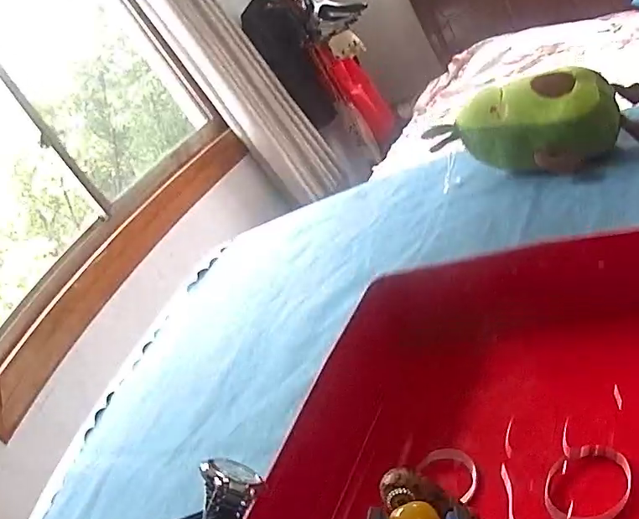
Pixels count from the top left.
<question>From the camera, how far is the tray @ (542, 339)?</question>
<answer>33.6 centimetres</answer>
